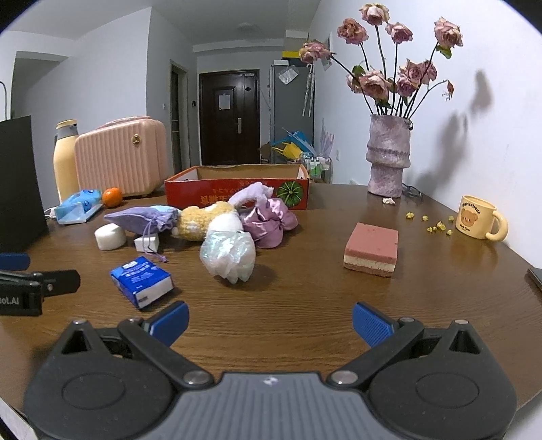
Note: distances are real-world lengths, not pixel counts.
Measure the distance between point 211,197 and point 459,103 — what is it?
29.29 inches

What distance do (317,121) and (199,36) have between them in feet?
9.00

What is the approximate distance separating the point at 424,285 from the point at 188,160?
430.1 cm

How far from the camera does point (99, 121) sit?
7.510ft

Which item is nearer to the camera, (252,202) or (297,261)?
(297,261)

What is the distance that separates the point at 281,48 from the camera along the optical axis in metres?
3.67

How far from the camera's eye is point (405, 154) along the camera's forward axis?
60.6 cm

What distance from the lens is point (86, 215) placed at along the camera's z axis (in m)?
0.51

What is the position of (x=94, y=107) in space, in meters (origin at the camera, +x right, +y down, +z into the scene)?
(-2.202, -1.697, 2.194)

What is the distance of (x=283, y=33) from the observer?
10.328ft

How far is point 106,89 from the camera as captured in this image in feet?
6.97

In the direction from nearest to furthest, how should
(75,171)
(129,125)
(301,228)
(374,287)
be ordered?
(374,287) < (301,228) < (129,125) < (75,171)

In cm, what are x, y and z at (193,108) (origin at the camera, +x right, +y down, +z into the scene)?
(-144.6, -251.2, 403.4)

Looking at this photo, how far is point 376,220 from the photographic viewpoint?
1.628 ft

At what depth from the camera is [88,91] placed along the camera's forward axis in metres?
2.08

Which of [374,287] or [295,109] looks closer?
[374,287]

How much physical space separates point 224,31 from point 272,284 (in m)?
4.51
